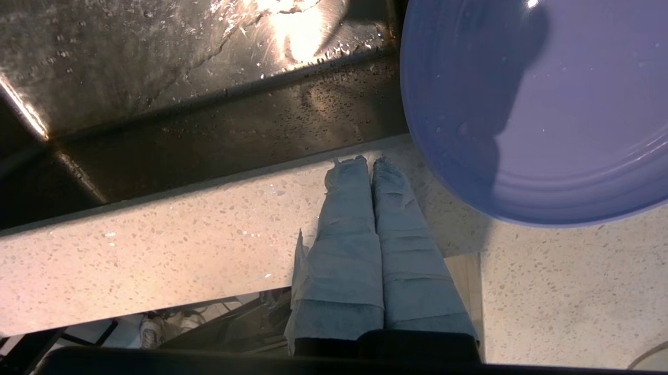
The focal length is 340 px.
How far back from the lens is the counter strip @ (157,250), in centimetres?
About 25.1 centimetres.

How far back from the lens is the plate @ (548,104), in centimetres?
About 18.1 centimetres.

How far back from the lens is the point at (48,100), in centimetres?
About 41.5 centimetres.

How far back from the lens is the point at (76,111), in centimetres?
About 41.9 centimetres.

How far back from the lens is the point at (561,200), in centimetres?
About 20.0 centimetres.

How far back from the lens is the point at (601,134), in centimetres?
About 18.6 centimetres.

